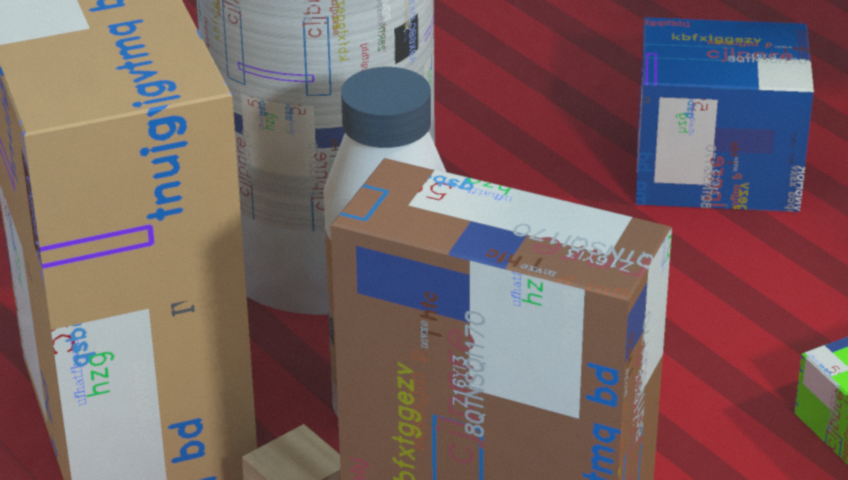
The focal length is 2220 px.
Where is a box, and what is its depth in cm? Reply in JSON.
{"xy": [723, 114], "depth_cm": 88.7}
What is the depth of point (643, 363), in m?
0.640
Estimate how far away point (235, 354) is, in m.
0.750
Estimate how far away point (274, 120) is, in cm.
81.1
